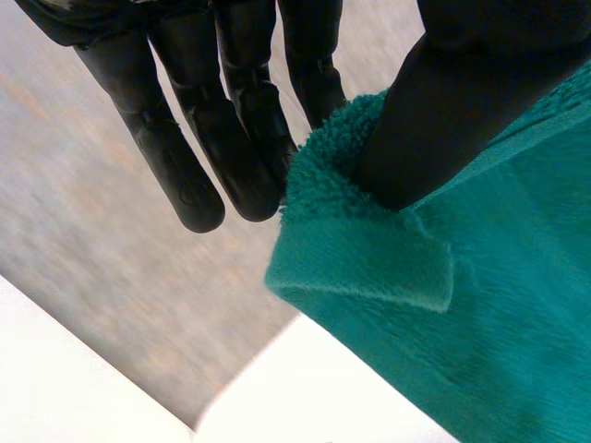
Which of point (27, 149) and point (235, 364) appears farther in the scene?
point (235, 364)

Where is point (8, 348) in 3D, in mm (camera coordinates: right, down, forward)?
(-386, 167, 483)

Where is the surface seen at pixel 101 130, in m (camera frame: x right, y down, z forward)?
(-0.324, -0.156, 0.597)

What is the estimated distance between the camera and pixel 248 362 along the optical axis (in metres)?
0.702

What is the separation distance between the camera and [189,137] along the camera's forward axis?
637 mm

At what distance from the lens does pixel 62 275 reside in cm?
60.1

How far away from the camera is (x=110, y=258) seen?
61.9cm

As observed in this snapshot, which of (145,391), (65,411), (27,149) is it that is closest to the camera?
(65,411)

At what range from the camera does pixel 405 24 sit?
2.373 ft

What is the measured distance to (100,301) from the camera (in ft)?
2.036

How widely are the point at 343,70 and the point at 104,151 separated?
1.497ft

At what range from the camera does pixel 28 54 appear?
0.561 m

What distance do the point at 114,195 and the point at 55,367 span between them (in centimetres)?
27.6

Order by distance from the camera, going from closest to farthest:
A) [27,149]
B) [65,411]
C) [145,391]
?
1. [65,411]
2. [27,149]
3. [145,391]

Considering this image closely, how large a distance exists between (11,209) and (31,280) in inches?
4.62

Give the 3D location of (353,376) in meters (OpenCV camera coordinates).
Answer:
(0.074, 0.197, 0.468)

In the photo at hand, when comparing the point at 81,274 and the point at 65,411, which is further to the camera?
the point at 81,274

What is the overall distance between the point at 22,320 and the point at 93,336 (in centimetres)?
11.5

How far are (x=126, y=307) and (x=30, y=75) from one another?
405 millimetres

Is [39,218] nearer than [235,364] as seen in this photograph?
Yes

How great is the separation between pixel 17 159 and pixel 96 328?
0.998 feet

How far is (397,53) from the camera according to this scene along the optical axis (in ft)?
2.377

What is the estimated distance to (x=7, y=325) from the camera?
511mm
